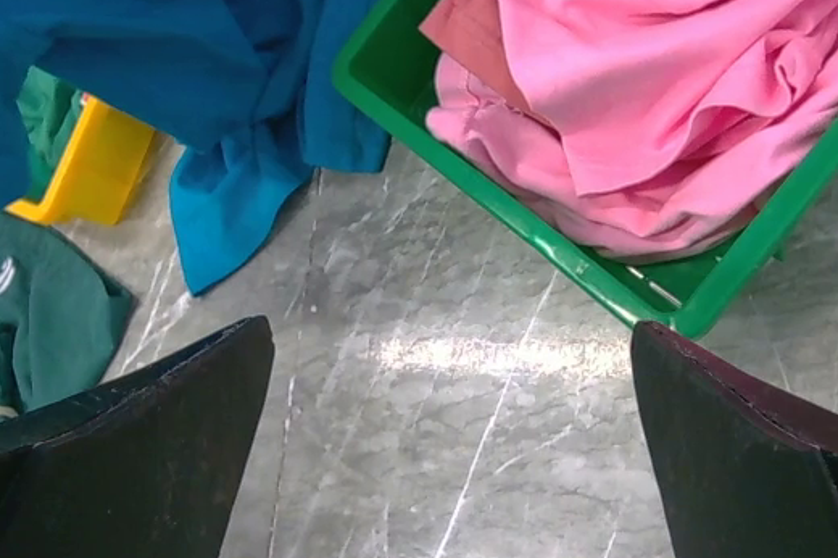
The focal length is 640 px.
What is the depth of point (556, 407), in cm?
30.9
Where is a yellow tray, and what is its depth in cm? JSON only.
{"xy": [100, 170], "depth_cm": 47.8}
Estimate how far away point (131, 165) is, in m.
0.50
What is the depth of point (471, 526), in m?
0.31
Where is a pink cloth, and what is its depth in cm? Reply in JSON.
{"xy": [695, 26], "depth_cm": 25.1}
